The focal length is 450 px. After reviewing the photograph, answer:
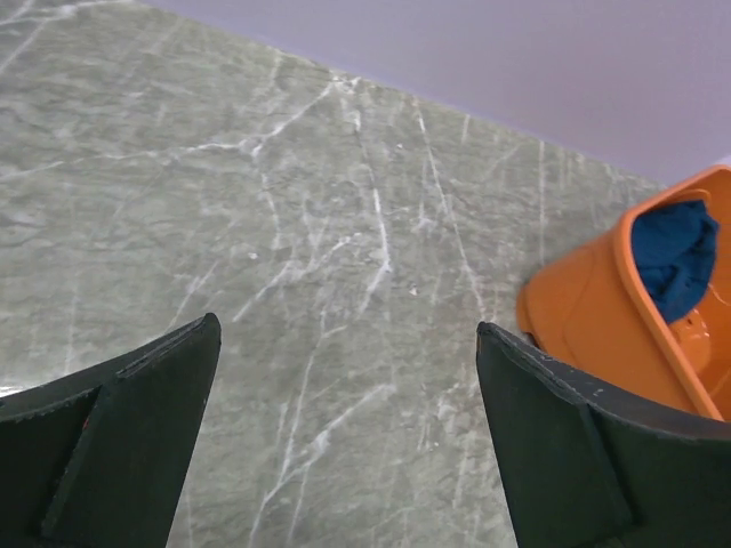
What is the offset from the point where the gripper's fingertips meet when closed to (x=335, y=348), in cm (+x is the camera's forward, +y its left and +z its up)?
(27.8, 2.1, -5.1)

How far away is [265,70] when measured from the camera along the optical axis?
1.670 feet

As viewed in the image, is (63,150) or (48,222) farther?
(63,150)

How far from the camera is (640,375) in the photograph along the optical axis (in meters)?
0.423

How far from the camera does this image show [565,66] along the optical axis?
22.96 inches

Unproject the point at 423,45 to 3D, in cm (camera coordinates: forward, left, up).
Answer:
(54.2, -7.2, 28.3)

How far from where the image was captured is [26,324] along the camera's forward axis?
0.324m

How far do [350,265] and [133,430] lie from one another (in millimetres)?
377

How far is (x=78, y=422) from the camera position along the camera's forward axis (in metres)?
0.077

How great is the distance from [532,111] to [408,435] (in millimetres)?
505

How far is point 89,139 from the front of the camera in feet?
1.284

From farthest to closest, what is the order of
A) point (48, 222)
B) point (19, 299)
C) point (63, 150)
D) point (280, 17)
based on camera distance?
1. point (280, 17)
2. point (63, 150)
3. point (48, 222)
4. point (19, 299)

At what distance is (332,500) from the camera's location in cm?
37.8

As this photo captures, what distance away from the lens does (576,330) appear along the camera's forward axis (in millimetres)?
468

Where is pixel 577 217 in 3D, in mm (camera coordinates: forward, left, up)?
(683, -328, 91)

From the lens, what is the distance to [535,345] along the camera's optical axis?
54.5cm

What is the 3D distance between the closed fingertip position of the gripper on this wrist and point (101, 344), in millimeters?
276

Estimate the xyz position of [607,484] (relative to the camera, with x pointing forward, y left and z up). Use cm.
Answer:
(6.8, -3.8, -3.2)

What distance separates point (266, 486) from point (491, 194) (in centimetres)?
45.5

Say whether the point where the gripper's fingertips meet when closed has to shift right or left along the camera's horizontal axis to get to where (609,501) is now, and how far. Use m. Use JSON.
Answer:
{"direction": "right", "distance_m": 0.044}

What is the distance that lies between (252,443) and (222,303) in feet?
0.400

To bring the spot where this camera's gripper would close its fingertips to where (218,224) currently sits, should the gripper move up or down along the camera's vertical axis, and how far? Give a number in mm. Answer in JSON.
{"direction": "up", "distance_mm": 67}

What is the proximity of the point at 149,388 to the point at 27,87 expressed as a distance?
417mm

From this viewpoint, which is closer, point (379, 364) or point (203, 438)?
point (203, 438)

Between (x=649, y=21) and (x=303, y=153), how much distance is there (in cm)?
44.1

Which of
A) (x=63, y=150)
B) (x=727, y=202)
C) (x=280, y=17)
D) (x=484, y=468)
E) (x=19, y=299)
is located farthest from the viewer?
(x=727, y=202)

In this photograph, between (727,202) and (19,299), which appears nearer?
(19,299)
